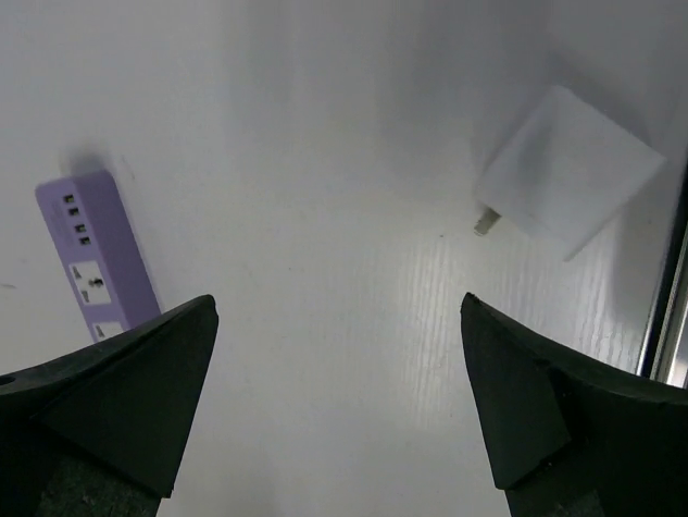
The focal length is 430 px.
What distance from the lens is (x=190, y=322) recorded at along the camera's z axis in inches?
5.14

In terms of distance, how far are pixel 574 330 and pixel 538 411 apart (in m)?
0.163

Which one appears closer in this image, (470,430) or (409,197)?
(409,197)

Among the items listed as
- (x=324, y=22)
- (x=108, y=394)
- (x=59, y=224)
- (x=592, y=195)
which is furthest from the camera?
(x=59, y=224)

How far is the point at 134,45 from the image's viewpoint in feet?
0.888

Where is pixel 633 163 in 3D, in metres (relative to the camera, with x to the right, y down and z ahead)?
(0.119, -0.039, 0.171)

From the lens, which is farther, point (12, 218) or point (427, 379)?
point (12, 218)

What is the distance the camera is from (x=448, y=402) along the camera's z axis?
268 mm

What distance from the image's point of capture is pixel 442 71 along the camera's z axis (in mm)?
211

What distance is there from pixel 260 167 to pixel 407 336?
13.9cm

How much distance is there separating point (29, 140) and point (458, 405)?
0.368 metres

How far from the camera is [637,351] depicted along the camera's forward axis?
21.8cm

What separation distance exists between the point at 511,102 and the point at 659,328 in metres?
0.136

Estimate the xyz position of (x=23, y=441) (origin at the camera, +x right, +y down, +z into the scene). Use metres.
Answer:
(-0.049, 0.028, 0.065)

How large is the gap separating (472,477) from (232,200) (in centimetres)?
24.0

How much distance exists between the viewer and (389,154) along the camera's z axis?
23.3 cm

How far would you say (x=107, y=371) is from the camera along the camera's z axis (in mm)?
88

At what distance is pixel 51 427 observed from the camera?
0.233ft

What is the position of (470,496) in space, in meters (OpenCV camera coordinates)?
(0.085, 0.160, 0.283)

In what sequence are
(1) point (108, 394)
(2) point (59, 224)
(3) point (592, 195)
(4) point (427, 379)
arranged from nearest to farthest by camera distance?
(1) point (108, 394) < (3) point (592, 195) < (4) point (427, 379) < (2) point (59, 224)

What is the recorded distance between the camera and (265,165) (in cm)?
26.3

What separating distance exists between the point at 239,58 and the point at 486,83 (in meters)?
0.140

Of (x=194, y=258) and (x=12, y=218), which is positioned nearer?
(x=194, y=258)
